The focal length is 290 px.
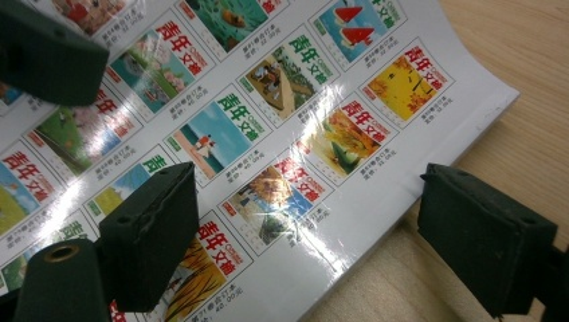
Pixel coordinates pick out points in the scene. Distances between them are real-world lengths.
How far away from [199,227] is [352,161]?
0.191 ft

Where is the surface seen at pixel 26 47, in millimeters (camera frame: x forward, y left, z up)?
(77, 69, 30)

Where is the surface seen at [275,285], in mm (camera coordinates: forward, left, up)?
(87, 2, -37)

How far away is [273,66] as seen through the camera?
126 millimetres

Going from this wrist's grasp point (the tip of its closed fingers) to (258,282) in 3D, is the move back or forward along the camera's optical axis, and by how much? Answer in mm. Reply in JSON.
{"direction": "back", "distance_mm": 24}

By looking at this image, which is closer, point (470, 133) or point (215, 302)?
point (215, 302)

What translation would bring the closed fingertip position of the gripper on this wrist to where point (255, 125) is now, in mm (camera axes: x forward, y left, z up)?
(7, 20, 21)

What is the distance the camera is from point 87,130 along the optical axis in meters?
0.12

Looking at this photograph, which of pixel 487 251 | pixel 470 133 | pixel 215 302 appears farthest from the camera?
pixel 470 133

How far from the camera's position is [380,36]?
0.13 metres

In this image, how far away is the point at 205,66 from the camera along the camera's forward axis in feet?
0.41

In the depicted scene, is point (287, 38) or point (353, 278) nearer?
point (353, 278)

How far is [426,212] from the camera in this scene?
8.7 cm

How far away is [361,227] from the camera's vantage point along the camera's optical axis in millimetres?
93

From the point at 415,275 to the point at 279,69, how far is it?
9.6 centimetres

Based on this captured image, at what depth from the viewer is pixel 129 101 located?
12.1cm

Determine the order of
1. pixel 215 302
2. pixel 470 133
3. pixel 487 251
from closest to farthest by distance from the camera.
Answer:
1. pixel 487 251
2. pixel 215 302
3. pixel 470 133

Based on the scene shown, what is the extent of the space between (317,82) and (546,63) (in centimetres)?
12.3

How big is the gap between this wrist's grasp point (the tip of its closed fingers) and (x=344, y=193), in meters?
0.02

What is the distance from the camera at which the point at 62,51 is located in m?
0.08

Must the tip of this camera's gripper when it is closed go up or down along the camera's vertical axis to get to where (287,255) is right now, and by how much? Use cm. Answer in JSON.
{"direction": "down", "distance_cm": 2.3}

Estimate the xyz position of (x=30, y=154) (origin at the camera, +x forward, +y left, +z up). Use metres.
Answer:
(0.115, 0.101, 0.002)

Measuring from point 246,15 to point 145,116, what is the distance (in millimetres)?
61

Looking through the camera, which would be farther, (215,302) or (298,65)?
(298,65)

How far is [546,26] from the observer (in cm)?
16.4

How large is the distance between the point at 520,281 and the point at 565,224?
0.227 ft

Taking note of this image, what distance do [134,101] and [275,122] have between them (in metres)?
0.06
